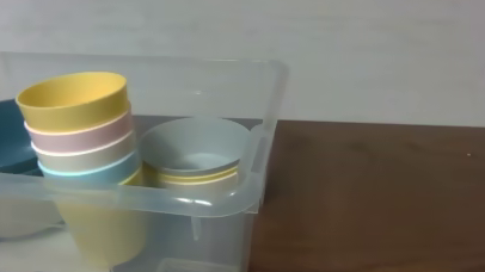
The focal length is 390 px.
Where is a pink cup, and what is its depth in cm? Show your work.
Position in the image: (83, 140)
Edges: (32, 141), (131, 123)
Size in the image = sqrt((131 - 32)^2 + (141 - 123)^2) = 101 px
Physical size: about 6.5 cm
Depth = focal length * physical size / size in the image = 390 * 6.5 / 101 = 25.1 cm
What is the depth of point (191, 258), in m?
0.232
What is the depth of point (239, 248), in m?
0.235
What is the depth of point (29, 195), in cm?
20.9
